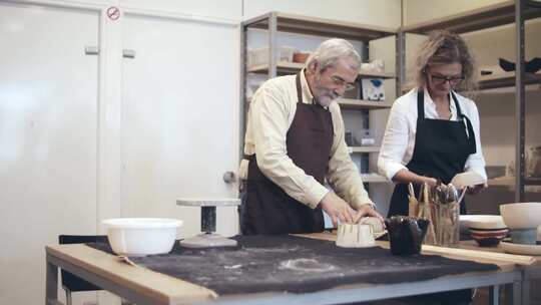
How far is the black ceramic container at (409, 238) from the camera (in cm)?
179.2
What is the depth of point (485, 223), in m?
2.172
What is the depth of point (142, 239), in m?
1.712
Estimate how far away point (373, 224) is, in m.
2.291
